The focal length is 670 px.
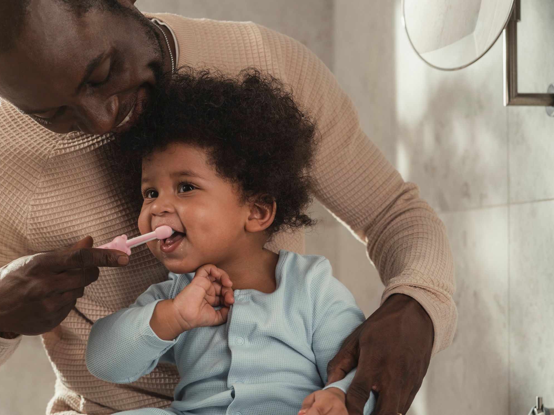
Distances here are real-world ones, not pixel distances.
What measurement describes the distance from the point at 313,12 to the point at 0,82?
178 cm

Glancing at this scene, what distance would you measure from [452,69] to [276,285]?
0.44 meters

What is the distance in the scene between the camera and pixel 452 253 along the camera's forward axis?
121 centimetres

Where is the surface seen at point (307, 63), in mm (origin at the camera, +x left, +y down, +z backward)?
(-52, -249, -1157)

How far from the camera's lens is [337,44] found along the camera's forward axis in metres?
2.35

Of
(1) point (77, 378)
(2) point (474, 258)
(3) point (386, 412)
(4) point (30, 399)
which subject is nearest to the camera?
(3) point (386, 412)

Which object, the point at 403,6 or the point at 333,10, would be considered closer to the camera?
the point at 403,6

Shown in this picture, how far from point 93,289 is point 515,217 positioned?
714 mm

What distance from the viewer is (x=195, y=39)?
1.07 metres

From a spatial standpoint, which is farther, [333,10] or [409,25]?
[333,10]

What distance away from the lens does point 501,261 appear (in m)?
1.21

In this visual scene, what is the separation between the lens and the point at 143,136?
91 cm

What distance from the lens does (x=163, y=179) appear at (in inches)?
35.6

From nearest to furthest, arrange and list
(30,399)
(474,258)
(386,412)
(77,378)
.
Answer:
(386,412) → (77,378) → (474,258) → (30,399)

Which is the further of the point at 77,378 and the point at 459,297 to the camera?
the point at 459,297

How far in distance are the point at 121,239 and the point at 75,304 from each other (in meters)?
0.28

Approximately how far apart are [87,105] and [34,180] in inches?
9.7

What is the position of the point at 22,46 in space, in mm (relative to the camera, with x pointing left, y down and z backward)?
(280, -178, -715)

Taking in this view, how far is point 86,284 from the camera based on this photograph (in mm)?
826

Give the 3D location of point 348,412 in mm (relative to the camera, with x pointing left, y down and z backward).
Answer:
(-77, 222, -731)

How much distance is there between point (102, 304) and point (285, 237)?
12.8 inches

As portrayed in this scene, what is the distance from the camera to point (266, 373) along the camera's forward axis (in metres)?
0.88

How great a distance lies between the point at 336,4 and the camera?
2.37m
